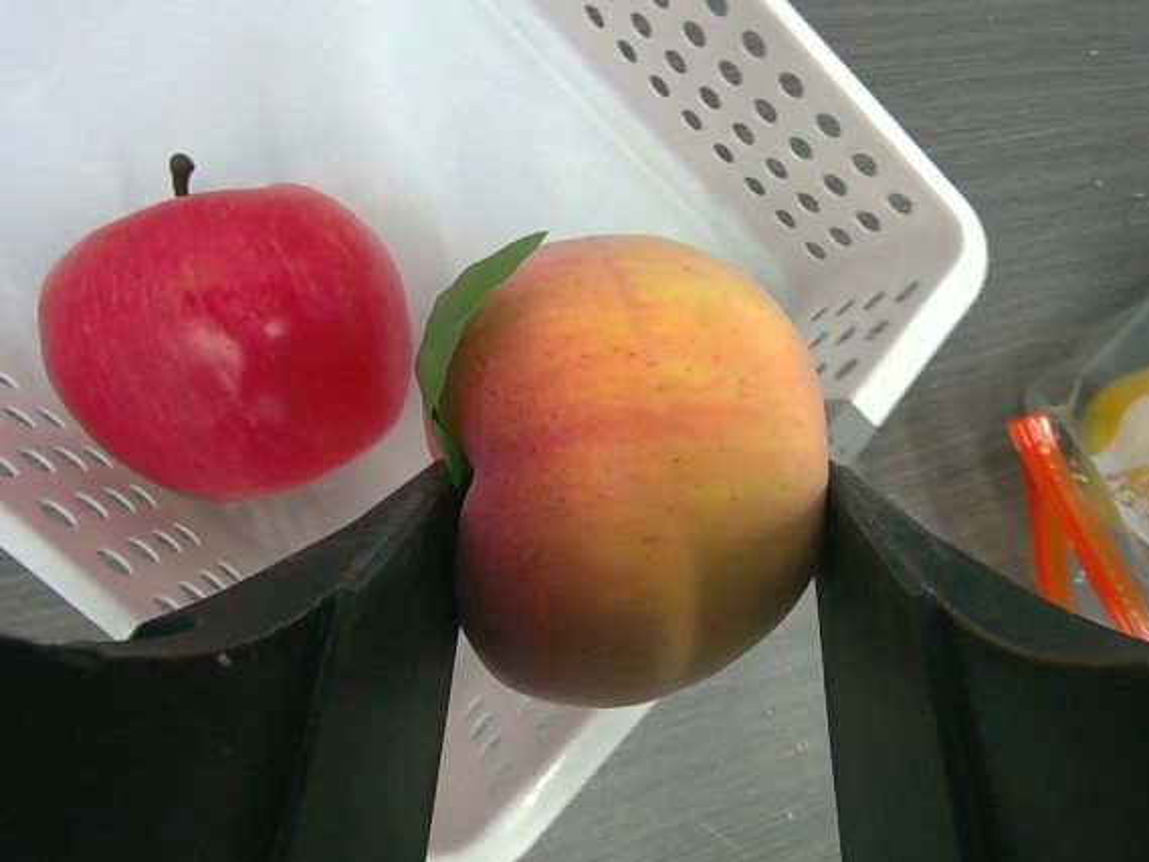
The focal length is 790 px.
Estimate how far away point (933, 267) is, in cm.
21.5
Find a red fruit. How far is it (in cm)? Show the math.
Location: (227, 332)
Edge pixels: (106, 449), (360, 225)
Apparent size = √((360 − 106)² + (449 − 225)²) = 339 px
True size ≈ 7.6 cm
Depth = focal length × true size / apparent size = 790 × 7.6 / 339 = 17.7 cm
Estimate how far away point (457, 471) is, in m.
0.126
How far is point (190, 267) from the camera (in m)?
0.167
